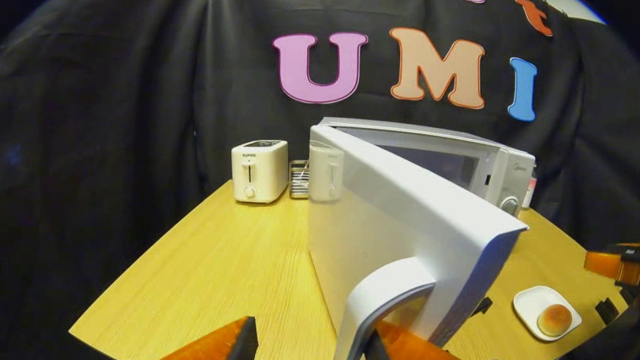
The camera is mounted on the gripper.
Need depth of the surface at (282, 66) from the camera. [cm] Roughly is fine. ~76 cm.
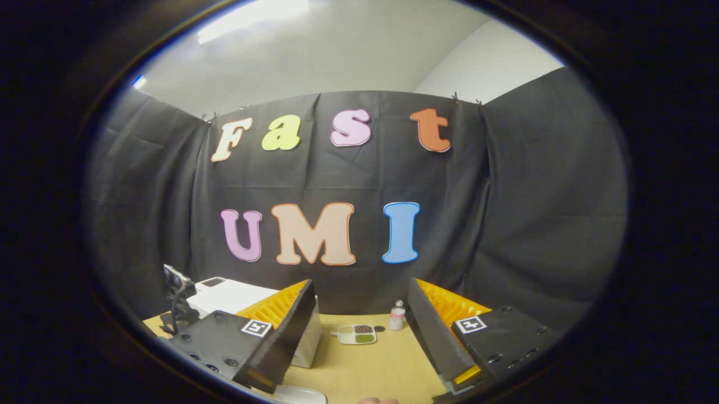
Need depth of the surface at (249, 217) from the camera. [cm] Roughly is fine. ~73 cm.
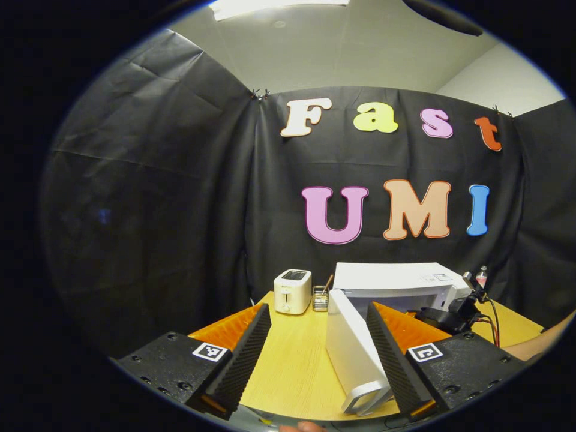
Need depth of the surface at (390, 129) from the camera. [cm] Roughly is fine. ~76 cm.
